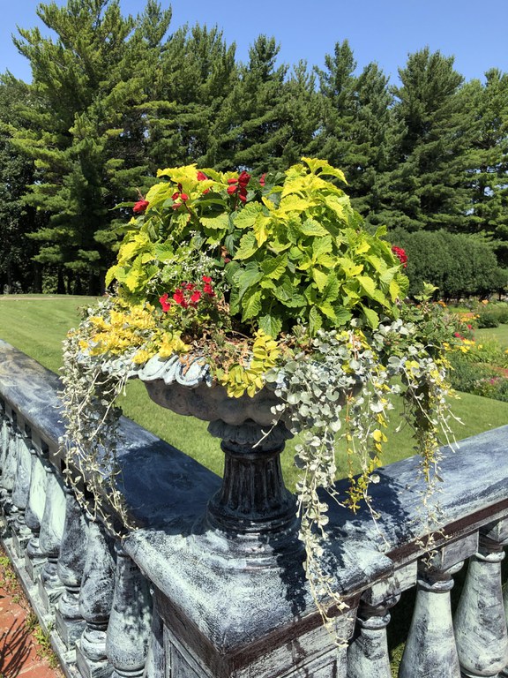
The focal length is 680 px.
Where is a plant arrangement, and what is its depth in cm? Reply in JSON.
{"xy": [267, 327], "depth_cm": 146.3}
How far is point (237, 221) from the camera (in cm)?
154.4
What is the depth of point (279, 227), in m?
1.495
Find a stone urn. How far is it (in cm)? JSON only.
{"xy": [245, 458], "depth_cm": 167.0}
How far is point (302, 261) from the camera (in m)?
1.479
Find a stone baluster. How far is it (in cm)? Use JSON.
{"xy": [70, 571], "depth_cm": 212.2}
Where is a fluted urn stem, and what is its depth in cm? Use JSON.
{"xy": [251, 480], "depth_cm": 167.8}
